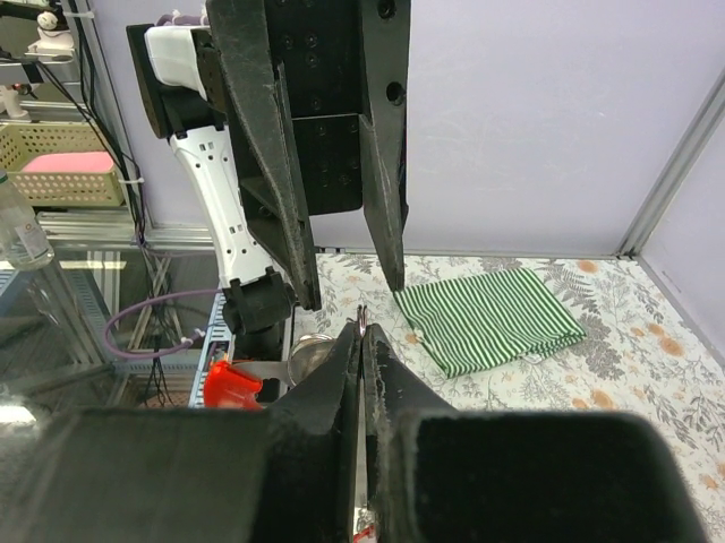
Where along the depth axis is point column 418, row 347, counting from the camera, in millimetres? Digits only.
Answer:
701
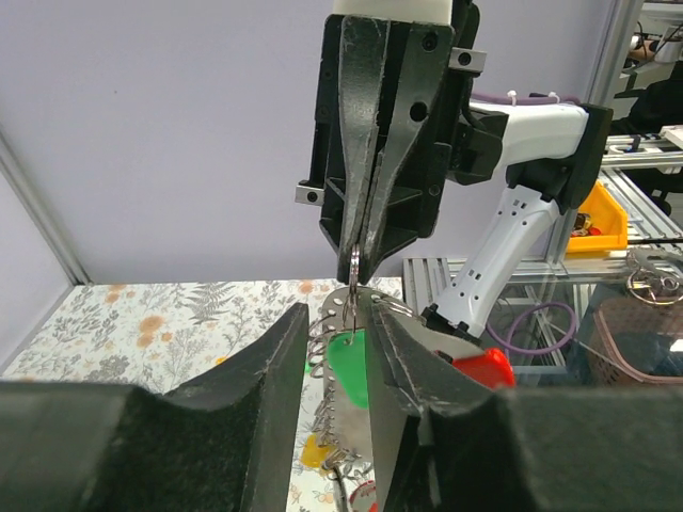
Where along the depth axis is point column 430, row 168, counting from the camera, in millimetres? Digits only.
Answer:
209
